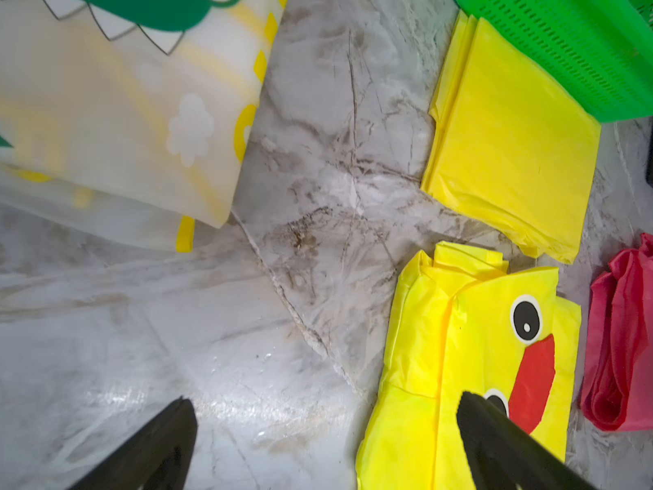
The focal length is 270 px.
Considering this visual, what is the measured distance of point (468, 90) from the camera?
0.846 ft

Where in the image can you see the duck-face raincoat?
(478, 360)

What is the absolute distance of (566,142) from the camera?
1.024 feet

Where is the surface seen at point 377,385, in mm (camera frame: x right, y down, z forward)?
(45, 116, 237)

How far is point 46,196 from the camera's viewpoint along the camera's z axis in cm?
15.3

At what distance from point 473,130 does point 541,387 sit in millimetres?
266

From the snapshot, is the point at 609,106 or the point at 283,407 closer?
the point at 283,407

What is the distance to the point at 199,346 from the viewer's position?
0.182m

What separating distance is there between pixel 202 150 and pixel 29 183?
99 millimetres

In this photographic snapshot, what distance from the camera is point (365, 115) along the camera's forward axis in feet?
0.765

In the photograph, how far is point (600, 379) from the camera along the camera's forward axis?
34.5cm

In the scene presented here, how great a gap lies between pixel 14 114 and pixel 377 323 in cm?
23.9

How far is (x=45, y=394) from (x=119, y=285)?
0.215 ft

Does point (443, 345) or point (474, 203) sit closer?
point (443, 345)

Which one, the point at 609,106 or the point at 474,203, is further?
the point at 609,106

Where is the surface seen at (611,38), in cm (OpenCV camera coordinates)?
(24.3, -16.4, 23.7)

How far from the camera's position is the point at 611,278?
358 mm

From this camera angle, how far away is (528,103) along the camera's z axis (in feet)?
0.940
